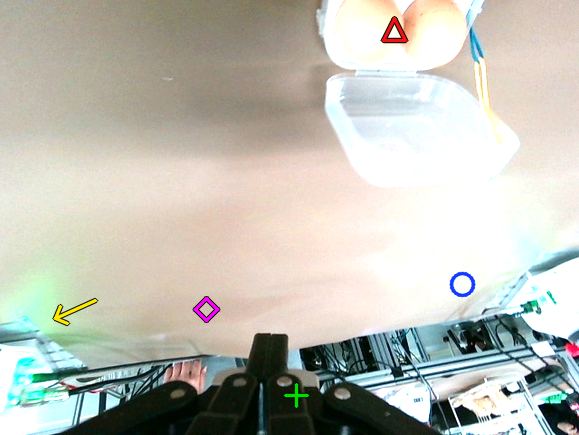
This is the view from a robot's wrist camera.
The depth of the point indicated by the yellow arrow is 0.485 meters.
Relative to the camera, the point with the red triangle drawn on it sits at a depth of 0.215 meters.
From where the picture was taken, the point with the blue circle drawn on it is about 0.668 meters away.
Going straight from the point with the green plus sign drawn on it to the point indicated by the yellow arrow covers 0.508 meters.
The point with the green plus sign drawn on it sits 0.110 meters from the camera.
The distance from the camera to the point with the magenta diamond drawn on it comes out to 0.551 meters.
